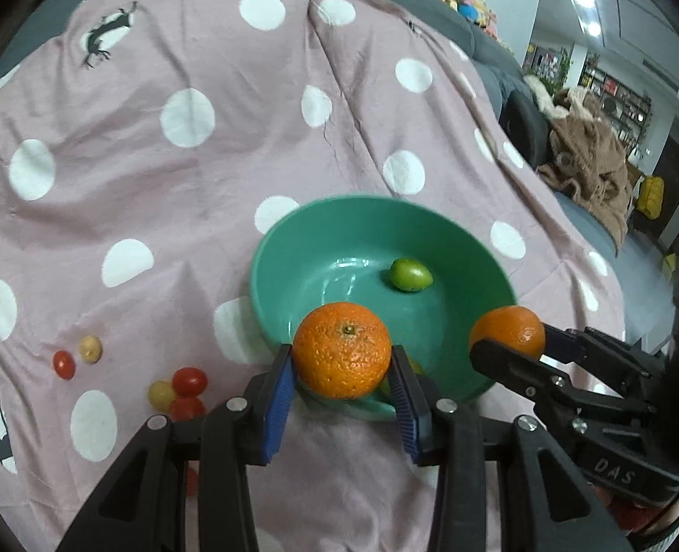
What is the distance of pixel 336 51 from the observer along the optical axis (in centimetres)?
33.1

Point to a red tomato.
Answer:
(64, 365)

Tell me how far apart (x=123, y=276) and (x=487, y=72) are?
3.276 ft

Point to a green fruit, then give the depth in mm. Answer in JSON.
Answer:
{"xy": [410, 275], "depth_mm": 267}

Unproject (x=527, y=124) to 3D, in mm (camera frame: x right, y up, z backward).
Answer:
(645, 532, -681)

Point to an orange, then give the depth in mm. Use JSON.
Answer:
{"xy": [342, 349], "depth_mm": 97}

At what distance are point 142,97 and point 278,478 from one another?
36.9 centimetres

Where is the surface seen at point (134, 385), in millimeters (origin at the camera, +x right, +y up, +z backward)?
(-184, -96, -183)

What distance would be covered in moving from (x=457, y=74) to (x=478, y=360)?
544 mm

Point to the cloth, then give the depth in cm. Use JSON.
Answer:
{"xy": [210, 169], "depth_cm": 29.3}

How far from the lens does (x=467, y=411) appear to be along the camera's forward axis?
0.230ft

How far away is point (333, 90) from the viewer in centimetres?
36.6

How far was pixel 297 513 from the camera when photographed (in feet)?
0.408

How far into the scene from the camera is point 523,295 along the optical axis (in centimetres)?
31.1

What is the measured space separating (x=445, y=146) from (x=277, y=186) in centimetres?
27.0

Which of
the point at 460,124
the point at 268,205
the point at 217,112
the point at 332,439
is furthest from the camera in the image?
the point at 460,124

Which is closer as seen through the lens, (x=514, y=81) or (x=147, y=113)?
(x=147, y=113)

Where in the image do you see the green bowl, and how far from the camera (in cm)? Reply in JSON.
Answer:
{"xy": [273, 277], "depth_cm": 20.7}

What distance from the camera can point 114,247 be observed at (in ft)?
0.788

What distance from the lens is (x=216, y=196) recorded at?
0.312 meters

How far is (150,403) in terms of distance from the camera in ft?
0.573
